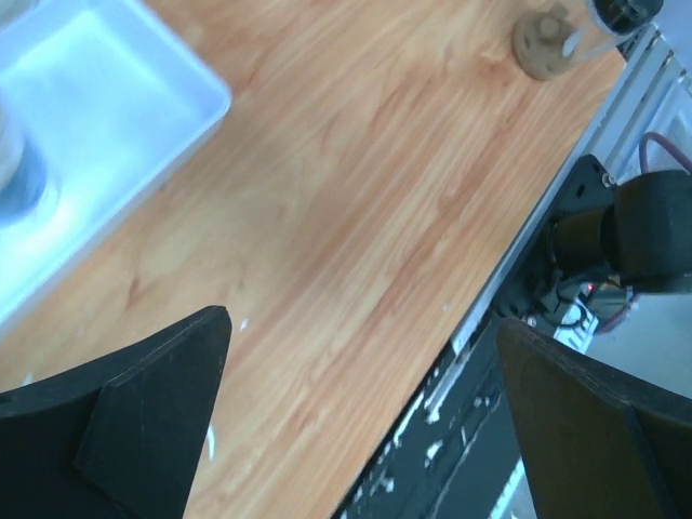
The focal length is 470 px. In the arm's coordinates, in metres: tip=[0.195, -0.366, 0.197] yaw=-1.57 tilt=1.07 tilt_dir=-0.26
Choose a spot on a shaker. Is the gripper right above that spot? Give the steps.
Shaker: at (566, 31)
Spot straight below the gripper: (248, 325)
Offset right in the image ~ 0.259 m
Offset up in the image ~ 0.267 m
Image right, in the arm's axes = (cos(yaw), sin(yaw)) = (cos(-1.57), sin(-1.57)) = (0.001, -1.000)
Image up, in the arm's axes = (-sin(yaw), cos(yaw)) = (1.000, 0.001)
Move = offset right * image right + offset up * image up = 0.259 * (0.001, -1.000) + 0.267 * (1.000, 0.001) = (0.267, -0.259) m
New position = tip + move = (0.195, -0.366) + (0.267, -0.259) = (0.462, -0.625) m
Distance to move = sqrt(0.267**2 + (-0.259)**2) = 0.372 m
Lined up (within 0.02 m)? 0.372 >= 0.02, so no
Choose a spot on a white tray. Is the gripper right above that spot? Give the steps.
White tray: at (117, 102)
Spot straight below the gripper: (248, 325)
Offset right in the image ~ -0.091 m
Offset up in the image ~ 0.137 m
Image right, in the arm's axes = (cos(yaw), sin(yaw)) = (cos(-1.57), sin(-1.57)) = (0.001, -1.000)
Image up, in the arm's axes = (-sin(yaw), cos(yaw)) = (1.000, 0.001)
Move = offset right * image right + offset up * image up = -0.091 * (0.001, -1.000) + 0.137 * (1.000, 0.001) = (0.137, 0.091) m
New position = tip + move = (0.195, -0.366) + (0.137, 0.091) = (0.332, -0.275) m
Distance to move = sqrt(0.137**2 + 0.091**2) = 0.164 m
Lined up (within 0.02 m)? 0.164 >= 0.02, so no
